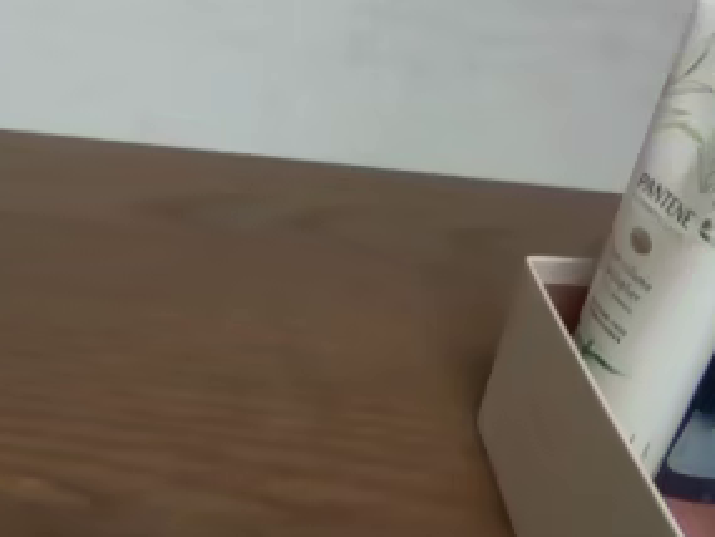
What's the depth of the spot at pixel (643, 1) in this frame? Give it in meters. 0.58
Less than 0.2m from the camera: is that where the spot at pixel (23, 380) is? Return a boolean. false
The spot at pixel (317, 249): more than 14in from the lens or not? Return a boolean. true
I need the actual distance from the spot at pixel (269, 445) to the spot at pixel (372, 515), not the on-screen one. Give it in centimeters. 6
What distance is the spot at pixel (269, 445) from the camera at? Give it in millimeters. 352
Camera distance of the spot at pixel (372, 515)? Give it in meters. 0.33
